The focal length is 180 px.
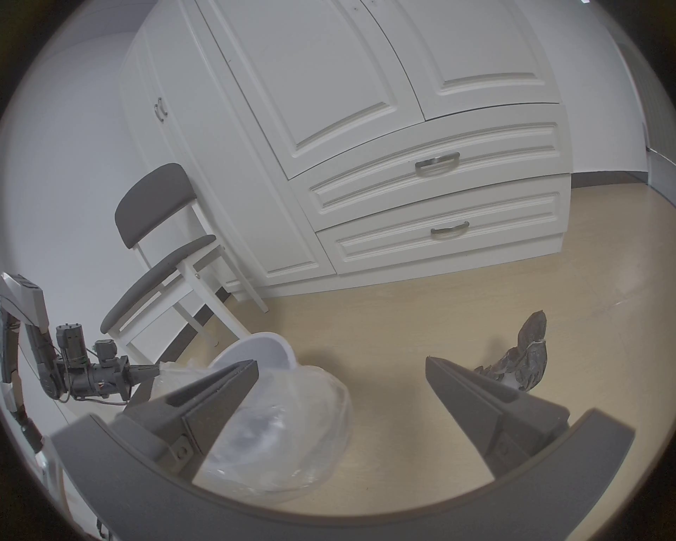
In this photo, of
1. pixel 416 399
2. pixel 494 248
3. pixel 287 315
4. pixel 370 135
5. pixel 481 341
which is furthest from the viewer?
pixel 287 315

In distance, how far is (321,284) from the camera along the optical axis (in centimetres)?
74.9

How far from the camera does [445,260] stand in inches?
20.59

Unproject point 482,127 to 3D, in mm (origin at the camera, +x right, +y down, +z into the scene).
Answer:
(323, -322, 273)

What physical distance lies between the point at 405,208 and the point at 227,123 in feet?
2.00

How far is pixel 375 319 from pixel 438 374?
470 millimetres

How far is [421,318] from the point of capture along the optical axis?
0.46m

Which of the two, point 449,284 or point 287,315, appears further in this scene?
point 287,315

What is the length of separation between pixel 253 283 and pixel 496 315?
983mm

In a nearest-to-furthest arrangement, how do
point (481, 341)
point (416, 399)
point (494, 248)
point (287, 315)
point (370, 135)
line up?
point (416, 399) < point (481, 341) < point (370, 135) < point (494, 248) < point (287, 315)

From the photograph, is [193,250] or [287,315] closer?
[193,250]

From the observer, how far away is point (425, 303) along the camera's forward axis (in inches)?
19.66

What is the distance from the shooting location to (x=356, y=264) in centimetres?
62.7

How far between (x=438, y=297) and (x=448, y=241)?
0.16 metres

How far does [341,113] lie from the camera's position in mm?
357

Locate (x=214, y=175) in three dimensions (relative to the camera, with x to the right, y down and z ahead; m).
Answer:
(-0.461, -0.357, 0.555)

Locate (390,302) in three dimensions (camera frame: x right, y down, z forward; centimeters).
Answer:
(16.7, 9.9, 56.9)

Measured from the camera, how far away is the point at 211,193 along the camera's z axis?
60.9cm

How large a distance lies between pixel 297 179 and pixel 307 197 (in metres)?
0.06

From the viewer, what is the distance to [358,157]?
1.351 ft

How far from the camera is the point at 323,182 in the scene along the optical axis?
1.569ft

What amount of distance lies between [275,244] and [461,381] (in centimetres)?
70.2
